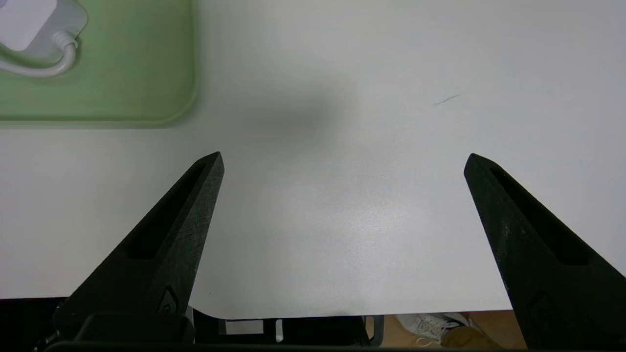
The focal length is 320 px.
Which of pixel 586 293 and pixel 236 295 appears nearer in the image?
pixel 586 293

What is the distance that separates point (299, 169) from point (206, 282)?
126 millimetres

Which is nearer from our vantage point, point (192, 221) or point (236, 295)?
point (192, 221)

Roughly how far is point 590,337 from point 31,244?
34.9 cm

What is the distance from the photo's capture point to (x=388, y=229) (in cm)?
27.2

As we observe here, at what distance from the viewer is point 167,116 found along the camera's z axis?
24.8cm

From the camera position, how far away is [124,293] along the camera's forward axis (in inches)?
2.52

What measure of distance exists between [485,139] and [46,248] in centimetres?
37.6

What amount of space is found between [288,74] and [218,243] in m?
0.151

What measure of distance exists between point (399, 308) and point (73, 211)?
0.945 feet

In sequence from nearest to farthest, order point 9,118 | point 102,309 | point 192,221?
1. point 102,309
2. point 192,221
3. point 9,118

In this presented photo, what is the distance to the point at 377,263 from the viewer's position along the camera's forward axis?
10.86 inches

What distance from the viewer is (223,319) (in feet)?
0.910

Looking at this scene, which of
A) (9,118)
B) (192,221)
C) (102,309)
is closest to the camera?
(102,309)

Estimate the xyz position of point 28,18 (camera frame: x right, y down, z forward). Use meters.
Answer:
(-0.188, -0.105, 0.206)

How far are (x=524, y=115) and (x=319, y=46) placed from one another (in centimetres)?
18.0

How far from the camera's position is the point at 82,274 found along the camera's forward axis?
0.865ft

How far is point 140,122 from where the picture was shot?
0.245 m

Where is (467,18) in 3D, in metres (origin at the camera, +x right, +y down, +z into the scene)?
(0.122, -0.128, 0.253)

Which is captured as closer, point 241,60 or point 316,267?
point 241,60

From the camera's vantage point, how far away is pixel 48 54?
0.740ft

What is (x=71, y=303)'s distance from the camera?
6.2 centimetres

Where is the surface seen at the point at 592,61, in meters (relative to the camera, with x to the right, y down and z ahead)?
(0.231, -0.097, 0.262)
